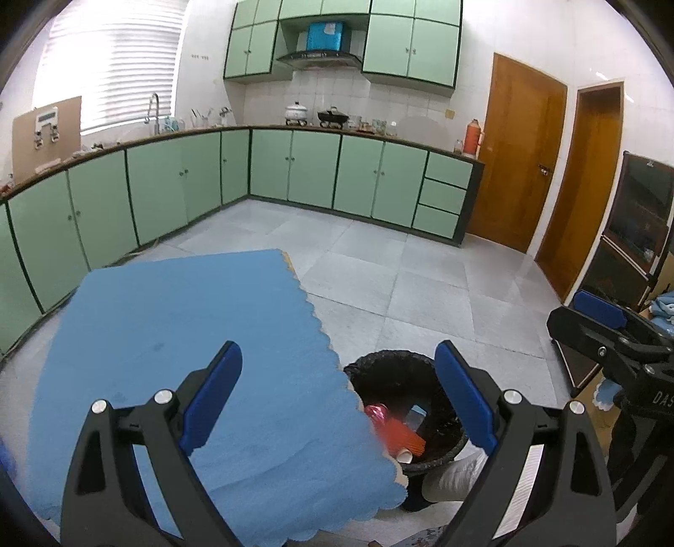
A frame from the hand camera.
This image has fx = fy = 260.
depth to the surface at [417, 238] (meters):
2.1
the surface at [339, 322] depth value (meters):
1.2
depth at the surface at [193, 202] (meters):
1.8
